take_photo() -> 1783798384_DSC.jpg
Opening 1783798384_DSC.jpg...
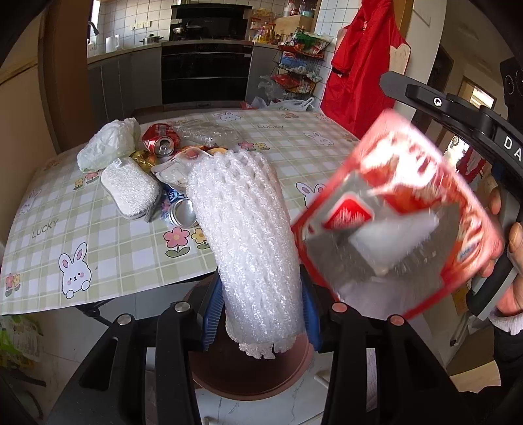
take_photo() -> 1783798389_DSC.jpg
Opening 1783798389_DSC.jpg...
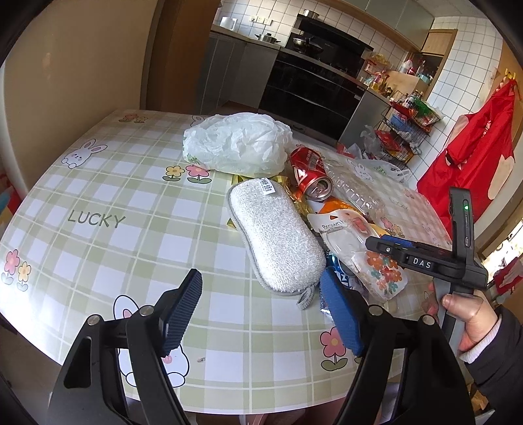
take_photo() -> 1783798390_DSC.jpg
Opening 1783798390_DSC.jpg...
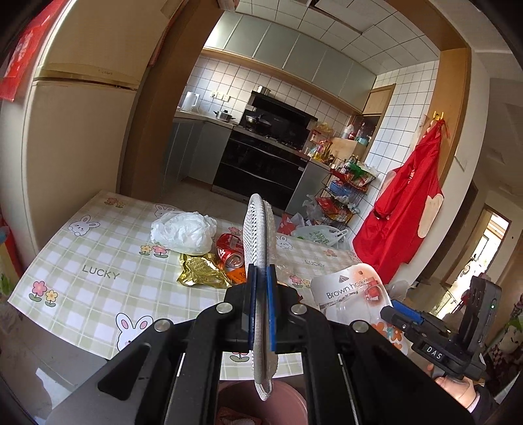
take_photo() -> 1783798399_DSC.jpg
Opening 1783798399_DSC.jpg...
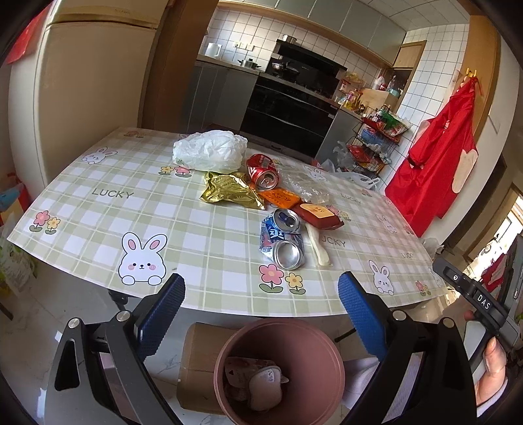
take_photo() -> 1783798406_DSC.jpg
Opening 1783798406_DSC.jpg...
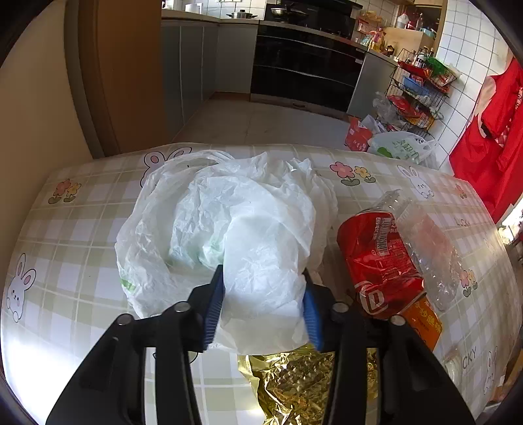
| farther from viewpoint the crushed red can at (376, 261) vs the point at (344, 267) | The point at (344, 267) |
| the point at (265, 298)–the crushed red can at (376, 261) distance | 0.1 meters |
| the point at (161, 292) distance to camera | 0.1 meters |
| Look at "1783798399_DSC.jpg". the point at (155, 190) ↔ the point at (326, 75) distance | 2.5 meters |
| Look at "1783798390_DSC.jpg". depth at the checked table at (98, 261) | 0.3 meters |
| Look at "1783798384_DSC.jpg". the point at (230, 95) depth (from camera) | 1.9 meters |
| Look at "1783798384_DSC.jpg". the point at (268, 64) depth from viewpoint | 1.6 meters |
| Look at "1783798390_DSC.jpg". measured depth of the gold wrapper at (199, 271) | 0.5 meters |
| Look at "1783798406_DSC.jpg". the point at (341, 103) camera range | 1.5 meters |
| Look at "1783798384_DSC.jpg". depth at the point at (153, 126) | 0.4 meters |
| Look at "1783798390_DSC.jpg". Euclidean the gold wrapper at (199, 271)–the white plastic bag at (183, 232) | 0.1 meters |
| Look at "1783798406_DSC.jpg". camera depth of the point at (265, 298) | 0.1 meters |
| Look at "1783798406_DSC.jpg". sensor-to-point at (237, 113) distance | 1.4 meters |
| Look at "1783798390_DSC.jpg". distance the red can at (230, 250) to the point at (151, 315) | 0.3 meters |
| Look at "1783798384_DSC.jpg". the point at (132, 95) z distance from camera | 1.5 meters |
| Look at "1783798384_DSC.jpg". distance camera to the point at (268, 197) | 0.1 meters |
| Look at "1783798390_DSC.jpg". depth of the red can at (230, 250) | 0.5 meters |
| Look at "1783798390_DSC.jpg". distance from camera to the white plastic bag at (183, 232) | 0.5 meters |
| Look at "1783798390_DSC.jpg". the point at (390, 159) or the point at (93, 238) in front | The point at (93, 238) |
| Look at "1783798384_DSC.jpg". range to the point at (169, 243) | 0.3 meters |
